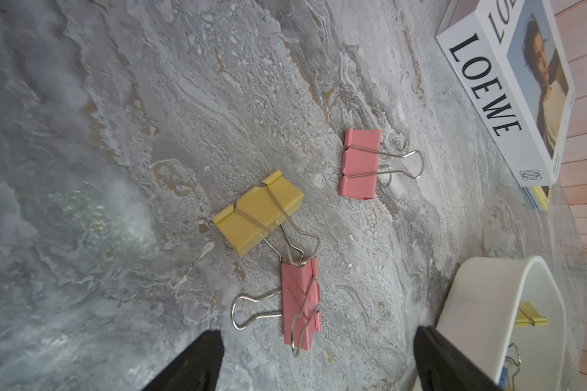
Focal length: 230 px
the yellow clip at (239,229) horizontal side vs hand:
left
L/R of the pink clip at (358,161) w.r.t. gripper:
right
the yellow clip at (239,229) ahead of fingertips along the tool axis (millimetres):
45
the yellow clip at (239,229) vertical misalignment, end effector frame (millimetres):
up by 21
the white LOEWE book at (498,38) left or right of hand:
right
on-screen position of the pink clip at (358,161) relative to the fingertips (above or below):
above
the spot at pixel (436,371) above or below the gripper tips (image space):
below
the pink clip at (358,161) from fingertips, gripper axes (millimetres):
right by 31, up by 39, forward by 108
